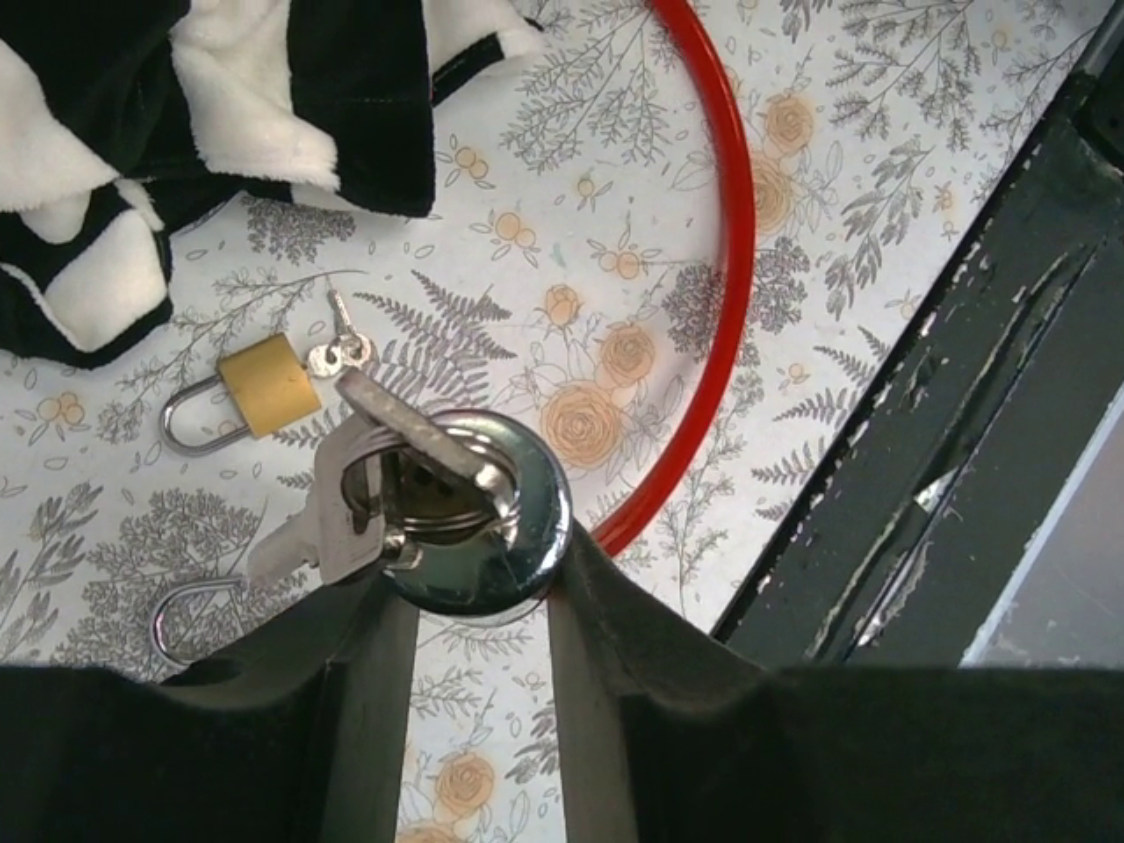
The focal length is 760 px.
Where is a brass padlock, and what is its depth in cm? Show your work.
Pixel: (262, 376)
Edges: (162, 437), (303, 367)
Size in the image = sqrt((303 - 162)^2 + (437 - 367)^2) = 157 px
True size ≈ 6.8 cm
Depth = focal length * true size / size in the image = 760 * 6.8 / 157 = 32.9 cm
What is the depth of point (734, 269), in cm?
36.7
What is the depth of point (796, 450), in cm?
38.0
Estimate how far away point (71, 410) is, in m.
0.32
